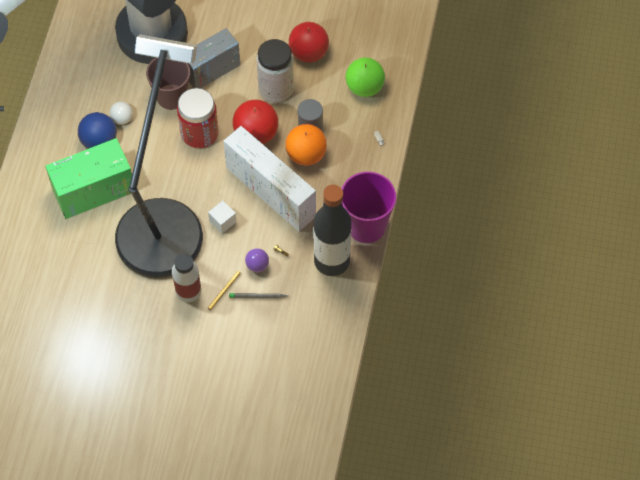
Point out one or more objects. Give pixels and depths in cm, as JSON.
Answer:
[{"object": "cube", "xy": [222, 217], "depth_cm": 273.1}, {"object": "bottle", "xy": [186, 278], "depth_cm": 262.5}]

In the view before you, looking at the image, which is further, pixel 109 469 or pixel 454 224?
pixel 454 224

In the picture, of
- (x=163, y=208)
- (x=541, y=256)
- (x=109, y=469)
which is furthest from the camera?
(x=541, y=256)

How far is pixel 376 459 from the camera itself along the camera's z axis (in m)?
3.335

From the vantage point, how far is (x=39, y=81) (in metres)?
2.891

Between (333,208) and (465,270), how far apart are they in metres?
1.038

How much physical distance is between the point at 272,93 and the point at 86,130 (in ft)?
1.067

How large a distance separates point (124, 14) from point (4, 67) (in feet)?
3.050

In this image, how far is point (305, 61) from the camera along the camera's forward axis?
2.884 m

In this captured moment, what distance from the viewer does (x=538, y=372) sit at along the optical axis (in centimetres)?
342.2

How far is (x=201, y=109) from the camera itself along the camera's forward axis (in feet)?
9.020

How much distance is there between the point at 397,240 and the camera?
356.3 cm

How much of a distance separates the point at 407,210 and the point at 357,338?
965mm

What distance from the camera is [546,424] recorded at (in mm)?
3370

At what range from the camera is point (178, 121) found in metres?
2.802

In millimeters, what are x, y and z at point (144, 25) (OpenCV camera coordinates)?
(-303, -370, 2845)

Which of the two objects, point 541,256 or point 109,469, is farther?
point 541,256

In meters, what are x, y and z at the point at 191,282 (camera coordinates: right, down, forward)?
(-0.206, 0.068, 2.636)
